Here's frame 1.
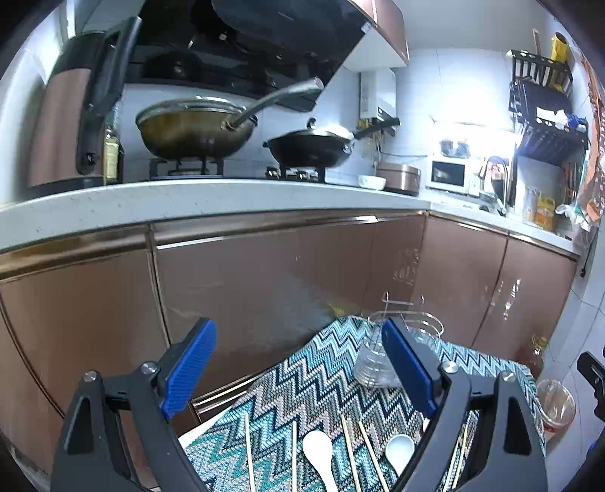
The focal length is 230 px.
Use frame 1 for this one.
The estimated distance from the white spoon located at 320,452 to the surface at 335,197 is forty-five centimetres.
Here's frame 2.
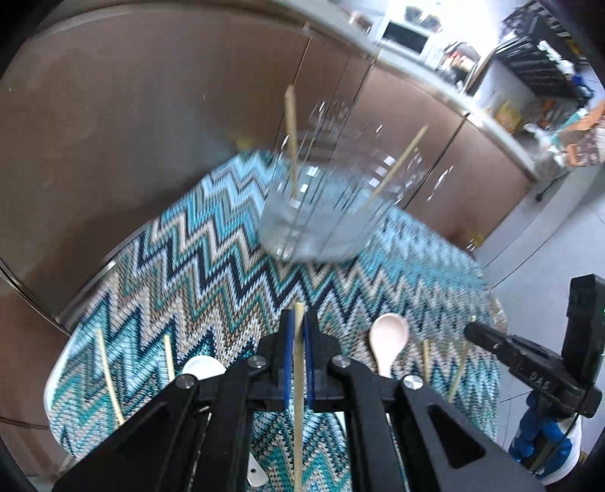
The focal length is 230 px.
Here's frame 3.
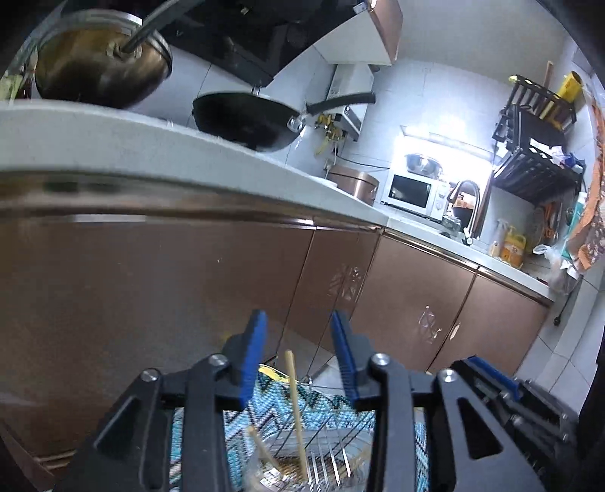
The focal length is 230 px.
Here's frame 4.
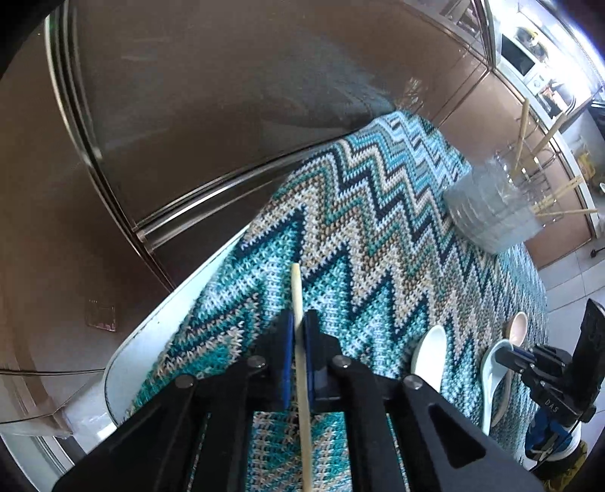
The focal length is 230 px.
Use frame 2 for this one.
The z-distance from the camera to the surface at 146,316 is nineteen centimetres.
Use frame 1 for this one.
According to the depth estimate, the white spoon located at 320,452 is twenty-four centimetres from the camera.
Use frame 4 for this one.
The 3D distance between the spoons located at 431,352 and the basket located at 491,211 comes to seventeen centimetres.
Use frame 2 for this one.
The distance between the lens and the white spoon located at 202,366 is seventeen centimetres.
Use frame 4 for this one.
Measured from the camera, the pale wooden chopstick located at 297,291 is thirteen centimetres away.
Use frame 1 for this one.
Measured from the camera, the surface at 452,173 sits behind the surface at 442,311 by twenty-five centimetres.
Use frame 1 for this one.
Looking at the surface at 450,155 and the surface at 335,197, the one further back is the surface at 450,155.
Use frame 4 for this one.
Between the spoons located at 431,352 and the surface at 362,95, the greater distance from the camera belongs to the surface at 362,95.
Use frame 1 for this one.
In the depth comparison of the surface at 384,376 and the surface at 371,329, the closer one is the surface at 384,376.
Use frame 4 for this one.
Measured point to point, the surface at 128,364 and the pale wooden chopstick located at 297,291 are eleven centimetres apart.
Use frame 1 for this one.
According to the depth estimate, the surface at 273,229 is thirty-eight centimetres from the camera.
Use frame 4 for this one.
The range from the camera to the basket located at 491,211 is eighteen centimetres.
